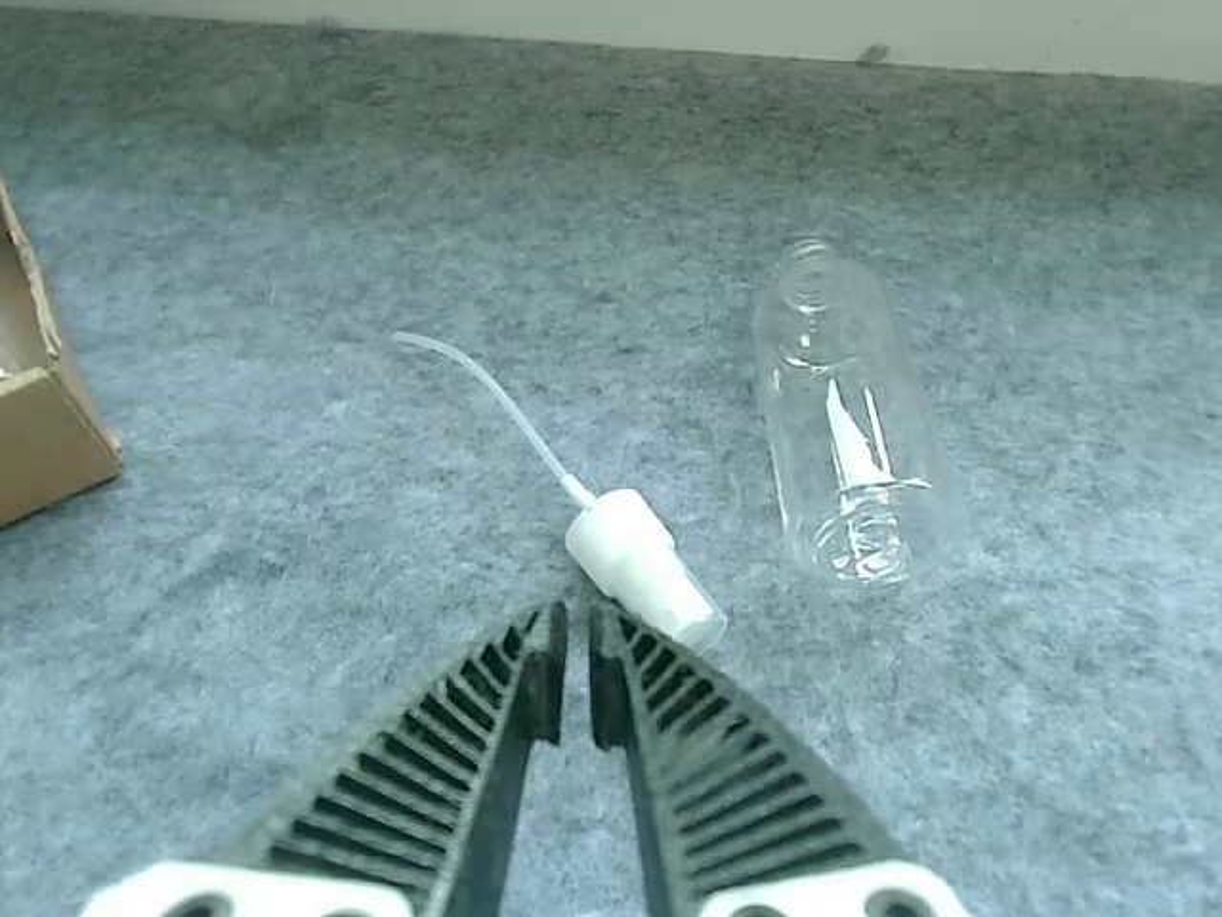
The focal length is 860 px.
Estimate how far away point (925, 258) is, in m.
0.301
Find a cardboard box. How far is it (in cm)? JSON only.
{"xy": [58, 447], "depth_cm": 22.8}
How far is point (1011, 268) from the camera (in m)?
0.297
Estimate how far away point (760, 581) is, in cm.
21.9
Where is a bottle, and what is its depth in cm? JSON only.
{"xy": [871, 514], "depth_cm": 23.2}
